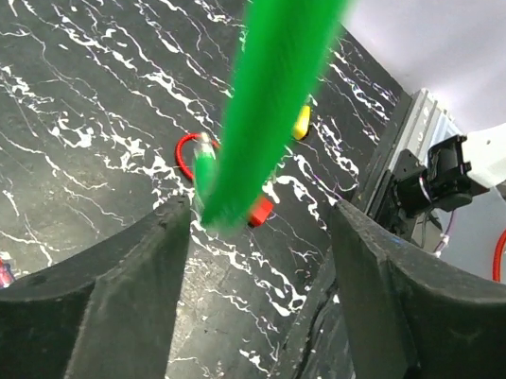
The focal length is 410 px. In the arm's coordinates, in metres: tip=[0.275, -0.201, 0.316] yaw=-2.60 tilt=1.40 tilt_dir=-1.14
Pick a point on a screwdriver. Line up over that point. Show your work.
Screwdriver: pixel (0, 270)
Where the gripper would land: (84, 305)
Offset right in the picture ≈ -0.074 m
Offset up in the picture ≈ 0.019 m
Picture right, in the arm's axes = (cos(yaw), sin(yaw)) = (cos(-2.60), sin(-2.60)) = (-0.857, -0.516)
Picture up, in the arm's axes = (-sin(yaw), cos(yaw)) = (0.516, -0.857)
Move = offset right · picture right + offset up · picture up = -0.074 · (-0.857, -0.516) + 0.019 · (0.516, -0.857) = (0.073, 0.022) m
Target = tip + move = (0.275, -0.201) + (0.073, 0.022) = (0.348, -0.179) m
Distance to move = √(0.073² + 0.022²) = 0.076 m
Lined up before the move (within 0.02 m)? 0.076 ≥ 0.02, so no
